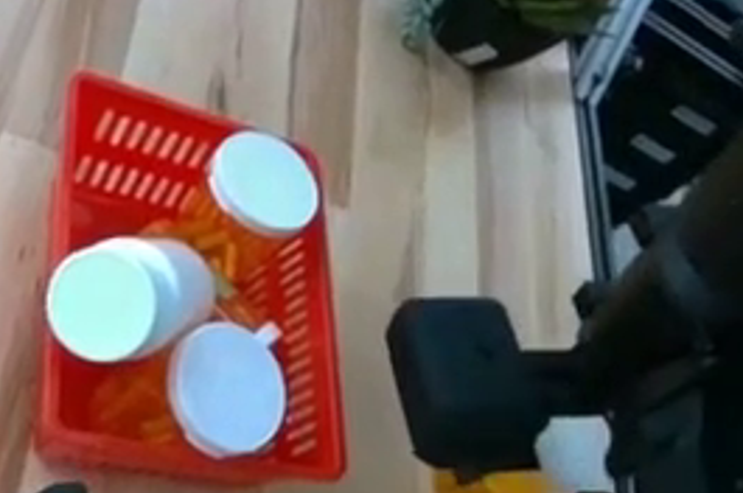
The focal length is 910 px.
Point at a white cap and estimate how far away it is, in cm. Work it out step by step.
Position in the image: (264, 186)
Opposite edges: (224, 143), (308, 226)
Apparent size = √((308 − 224)² + (226 − 143)²) = 118 px
Physical size ≈ 4.6 cm
Depth = focal length × physical size / apparent size = 910 × 4.6 / 118 = 35.5 cm
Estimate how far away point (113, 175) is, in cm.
37.8
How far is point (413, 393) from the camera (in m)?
0.315
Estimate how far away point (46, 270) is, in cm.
37.0
